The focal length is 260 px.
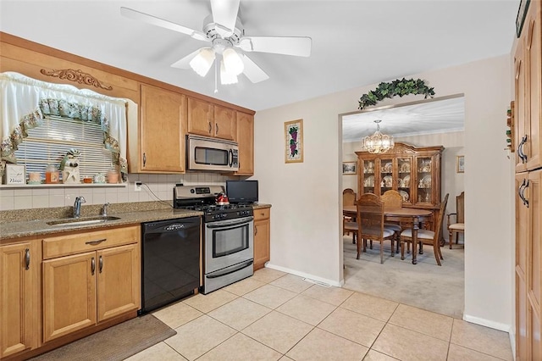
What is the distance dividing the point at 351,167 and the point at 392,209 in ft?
6.51

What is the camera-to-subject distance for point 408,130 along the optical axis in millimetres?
5355

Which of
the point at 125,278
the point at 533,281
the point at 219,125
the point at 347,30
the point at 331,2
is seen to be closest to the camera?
the point at 533,281

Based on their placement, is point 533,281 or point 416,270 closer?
point 533,281

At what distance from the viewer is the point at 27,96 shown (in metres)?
2.09

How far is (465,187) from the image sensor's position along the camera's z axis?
233 cm

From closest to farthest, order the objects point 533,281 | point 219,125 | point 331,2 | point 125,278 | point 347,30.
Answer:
point 533,281 < point 331,2 < point 347,30 < point 125,278 < point 219,125

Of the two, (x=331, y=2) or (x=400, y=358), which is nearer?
(x=331, y=2)

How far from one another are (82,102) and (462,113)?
5.05 metres

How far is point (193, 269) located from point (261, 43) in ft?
7.34

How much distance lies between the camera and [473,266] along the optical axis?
2.29 m

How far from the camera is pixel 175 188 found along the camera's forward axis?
322 centimetres

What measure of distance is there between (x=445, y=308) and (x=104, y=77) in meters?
3.89

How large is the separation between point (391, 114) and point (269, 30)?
3.10 metres

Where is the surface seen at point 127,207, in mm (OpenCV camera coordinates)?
(-1541, 286, 2812)

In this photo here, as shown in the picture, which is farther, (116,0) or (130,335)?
(130,335)

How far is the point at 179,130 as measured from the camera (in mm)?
2992

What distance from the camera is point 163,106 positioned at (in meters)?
2.84

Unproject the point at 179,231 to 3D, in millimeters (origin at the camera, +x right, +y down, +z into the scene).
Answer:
(-910, 508, 2596)

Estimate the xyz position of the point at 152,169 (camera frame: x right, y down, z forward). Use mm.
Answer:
(-1248, -121, 2768)

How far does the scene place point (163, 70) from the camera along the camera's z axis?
2506 millimetres

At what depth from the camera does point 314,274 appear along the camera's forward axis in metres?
3.30

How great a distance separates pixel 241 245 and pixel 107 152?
71.2 inches
